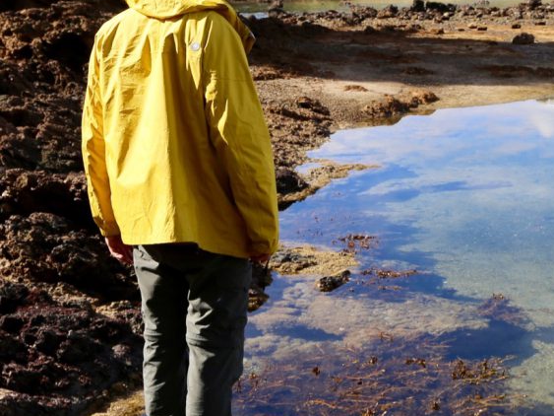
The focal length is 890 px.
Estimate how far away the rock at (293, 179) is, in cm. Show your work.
Edge pixels: (276, 186), (307, 186)
Actual size ≈ 28.8 cm
Apparent size = 307 - 276 = 31 px
Distance = focal length · actual size / apparent size = 890 · 28.8 / 31 = 826.8 cm
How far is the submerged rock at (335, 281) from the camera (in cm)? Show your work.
Edge pixels: (316, 285), (350, 276)
Actual size ≈ 22.4 cm
Apparent size = √((350 - 316)² + (285 - 276)²) = 35 px
Distance = focal length · actual size / apparent size = 890 · 22.4 / 35 = 569.6 cm
